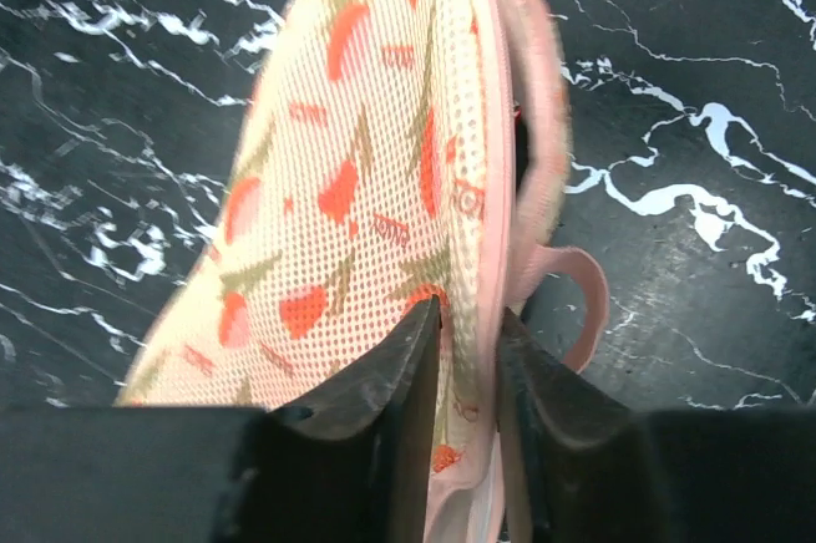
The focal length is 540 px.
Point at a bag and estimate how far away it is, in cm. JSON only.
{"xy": [373, 222], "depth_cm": 17.6}
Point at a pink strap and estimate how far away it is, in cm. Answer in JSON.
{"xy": [571, 262], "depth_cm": 25.4}
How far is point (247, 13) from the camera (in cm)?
27.4
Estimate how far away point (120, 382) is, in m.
0.274
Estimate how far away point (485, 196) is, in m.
0.122
